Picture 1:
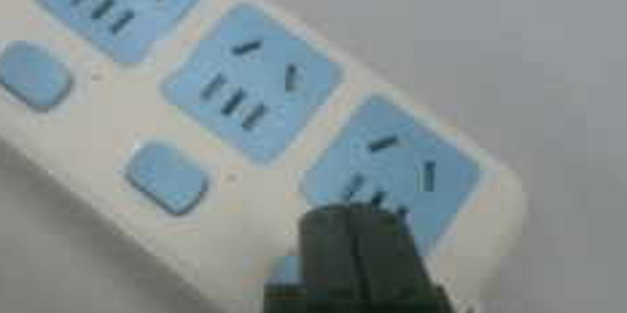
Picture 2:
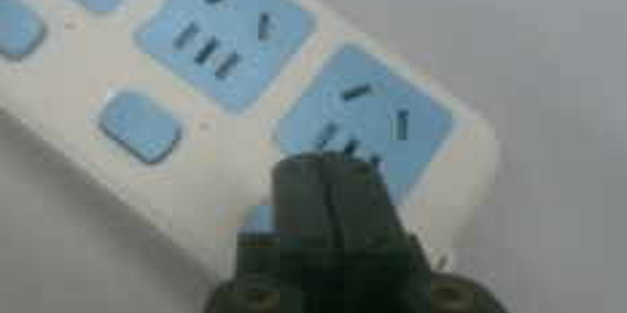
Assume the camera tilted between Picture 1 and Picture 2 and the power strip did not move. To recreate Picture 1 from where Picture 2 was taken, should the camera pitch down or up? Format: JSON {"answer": "up"}
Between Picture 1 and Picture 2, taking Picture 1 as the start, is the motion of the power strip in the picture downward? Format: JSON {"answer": "no"}
